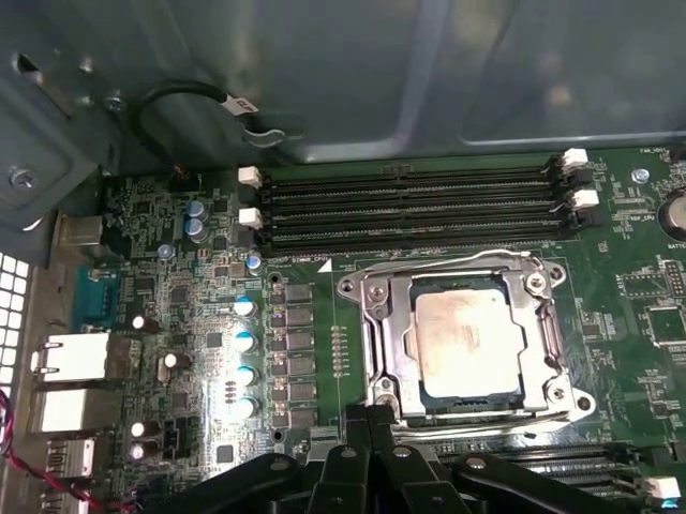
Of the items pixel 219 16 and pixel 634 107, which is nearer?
pixel 219 16

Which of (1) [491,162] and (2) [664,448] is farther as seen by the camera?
(1) [491,162]

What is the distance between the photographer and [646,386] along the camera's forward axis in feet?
0.581

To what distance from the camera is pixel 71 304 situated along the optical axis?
0.174 metres

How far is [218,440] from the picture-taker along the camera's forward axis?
0.563 feet

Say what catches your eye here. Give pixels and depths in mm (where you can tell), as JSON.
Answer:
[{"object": "thin wire locking levers", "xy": [450, 260]}, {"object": "cpu cover", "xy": [557, 343], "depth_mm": 177}, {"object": "green motherboard", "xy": [194, 322], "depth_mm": 186}]

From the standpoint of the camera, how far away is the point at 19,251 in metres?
0.150

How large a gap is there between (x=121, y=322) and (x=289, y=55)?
5.18 inches

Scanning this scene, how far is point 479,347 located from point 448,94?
0.338 feet

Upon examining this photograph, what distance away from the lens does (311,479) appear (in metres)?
0.109

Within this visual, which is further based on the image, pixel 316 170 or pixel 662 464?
pixel 316 170

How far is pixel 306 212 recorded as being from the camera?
0.651 ft

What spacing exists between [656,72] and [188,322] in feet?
0.707

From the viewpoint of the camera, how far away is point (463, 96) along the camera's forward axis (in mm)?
170

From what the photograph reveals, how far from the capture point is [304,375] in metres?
0.176

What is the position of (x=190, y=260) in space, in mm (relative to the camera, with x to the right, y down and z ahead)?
(-68, 0, 194)

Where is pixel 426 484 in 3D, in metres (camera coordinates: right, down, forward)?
(0.019, 0.049, 0.093)

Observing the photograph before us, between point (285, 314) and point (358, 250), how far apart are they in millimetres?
44
